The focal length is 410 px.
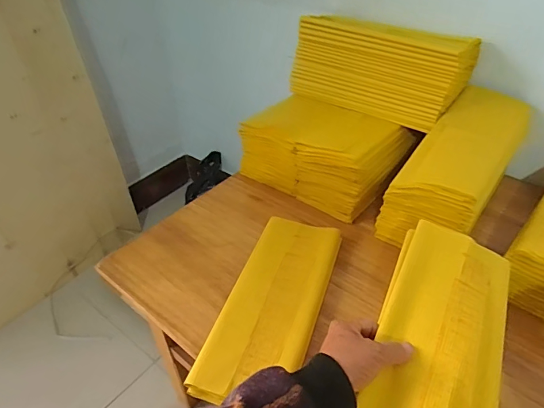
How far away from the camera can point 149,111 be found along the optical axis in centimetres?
135.2

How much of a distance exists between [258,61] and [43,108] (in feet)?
2.415

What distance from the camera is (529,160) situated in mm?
801

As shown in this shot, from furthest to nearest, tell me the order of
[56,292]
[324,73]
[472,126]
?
[56,292] > [324,73] > [472,126]

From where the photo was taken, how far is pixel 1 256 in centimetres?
103.7

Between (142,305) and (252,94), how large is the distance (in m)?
1.084

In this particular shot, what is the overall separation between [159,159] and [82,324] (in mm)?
607

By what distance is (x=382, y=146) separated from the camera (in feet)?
2.296

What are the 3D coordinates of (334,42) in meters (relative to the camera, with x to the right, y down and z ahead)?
(0.125, -0.321, 0.823)

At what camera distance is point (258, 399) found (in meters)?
0.312

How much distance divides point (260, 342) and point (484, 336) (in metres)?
0.259

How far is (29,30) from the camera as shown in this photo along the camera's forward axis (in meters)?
0.962

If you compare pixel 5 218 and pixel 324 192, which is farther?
pixel 5 218

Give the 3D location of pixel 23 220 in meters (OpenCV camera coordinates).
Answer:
(-0.655, 0.043, 1.057)

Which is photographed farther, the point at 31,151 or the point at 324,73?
the point at 31,151

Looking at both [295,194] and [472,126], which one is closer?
[472,126]

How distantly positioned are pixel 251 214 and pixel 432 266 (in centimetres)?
35.7

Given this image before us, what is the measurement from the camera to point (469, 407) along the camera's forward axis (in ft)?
1.184

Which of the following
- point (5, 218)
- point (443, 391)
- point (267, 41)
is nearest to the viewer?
point (443, 391)

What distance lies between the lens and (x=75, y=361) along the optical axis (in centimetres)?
104.5

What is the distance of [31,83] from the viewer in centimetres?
99.8

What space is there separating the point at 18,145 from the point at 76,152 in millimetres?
160

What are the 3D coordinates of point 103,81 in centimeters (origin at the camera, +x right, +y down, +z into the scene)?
(-49.1, -35.6, 118.6)
